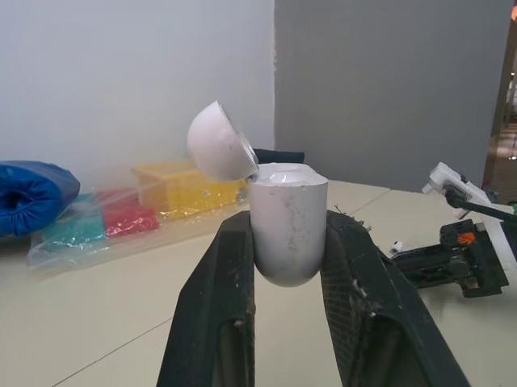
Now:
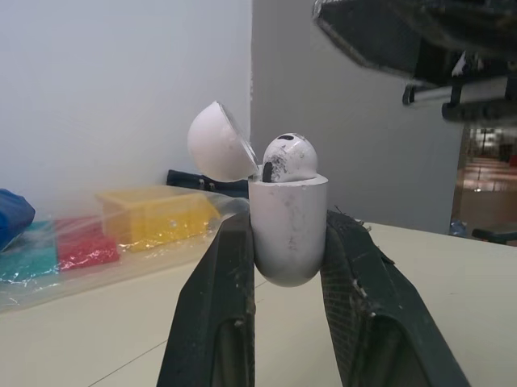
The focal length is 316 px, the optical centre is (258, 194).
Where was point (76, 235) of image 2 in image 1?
[119, 205]
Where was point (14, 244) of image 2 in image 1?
[66, 214]
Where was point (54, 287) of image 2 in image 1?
[106, 250]
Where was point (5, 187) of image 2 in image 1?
[53, 162]
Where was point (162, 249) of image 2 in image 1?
[199, 216]
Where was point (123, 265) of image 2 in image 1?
[164, 231]
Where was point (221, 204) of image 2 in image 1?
hidden
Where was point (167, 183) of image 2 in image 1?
hidden
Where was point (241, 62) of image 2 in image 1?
[266, 31]
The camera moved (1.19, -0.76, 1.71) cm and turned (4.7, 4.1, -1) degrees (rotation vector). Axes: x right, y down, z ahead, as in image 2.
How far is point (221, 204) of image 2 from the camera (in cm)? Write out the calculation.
In image 1: hidden, so can't triangulate
Depth by eye ~ 57.5 cm
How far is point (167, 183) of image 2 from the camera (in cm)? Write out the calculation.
In image 1: hidden, so can't triangulate
Depth by eye ~ 74.7 cm
